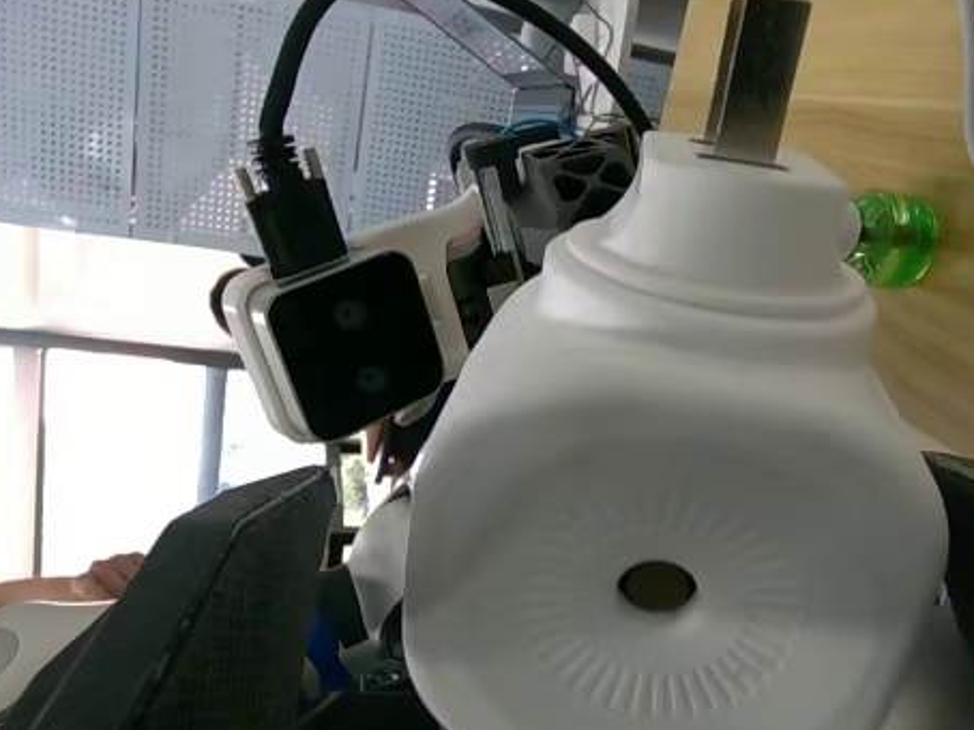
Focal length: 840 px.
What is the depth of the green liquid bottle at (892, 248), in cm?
38.3
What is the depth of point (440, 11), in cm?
100.4
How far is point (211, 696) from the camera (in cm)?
6.9
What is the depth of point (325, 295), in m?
0.21
